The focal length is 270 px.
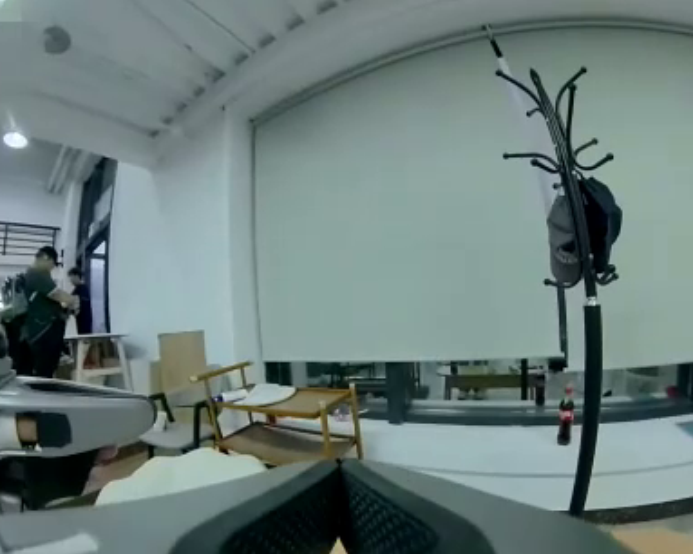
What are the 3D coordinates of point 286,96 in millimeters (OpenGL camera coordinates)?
(-404, 1264, -1757)

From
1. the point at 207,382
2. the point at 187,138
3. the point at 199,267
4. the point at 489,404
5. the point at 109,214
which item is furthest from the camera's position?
the point at 109,214

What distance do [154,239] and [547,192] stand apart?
9.004 feet

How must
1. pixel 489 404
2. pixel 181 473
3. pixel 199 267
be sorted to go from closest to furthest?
pixel 181 473 < pixel 489 404 < pixel 199 267

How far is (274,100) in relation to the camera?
1777 millimetres

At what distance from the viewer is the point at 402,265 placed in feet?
4.364

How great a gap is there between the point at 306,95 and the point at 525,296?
1.763 m

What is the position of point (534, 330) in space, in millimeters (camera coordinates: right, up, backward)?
(814, -206, -1025)

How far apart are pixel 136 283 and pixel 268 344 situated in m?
1.648

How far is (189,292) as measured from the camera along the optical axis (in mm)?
1796

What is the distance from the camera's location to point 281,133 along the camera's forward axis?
178.8cm

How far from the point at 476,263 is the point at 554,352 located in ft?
1.703

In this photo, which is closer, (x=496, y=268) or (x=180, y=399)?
(x=496, y=268)

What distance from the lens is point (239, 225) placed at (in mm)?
1724

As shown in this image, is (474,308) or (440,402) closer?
(474,308)

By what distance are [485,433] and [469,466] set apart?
8.87 inches

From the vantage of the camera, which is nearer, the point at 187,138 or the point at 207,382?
the point at 207,382

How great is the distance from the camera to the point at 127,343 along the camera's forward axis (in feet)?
7.541

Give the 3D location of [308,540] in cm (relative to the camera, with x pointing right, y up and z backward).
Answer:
(-1.4, -9.4, -7.1)

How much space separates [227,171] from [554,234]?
71.22 inches

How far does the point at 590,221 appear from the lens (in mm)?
596

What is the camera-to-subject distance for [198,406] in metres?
1.133

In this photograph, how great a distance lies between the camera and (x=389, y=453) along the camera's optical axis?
1.061m
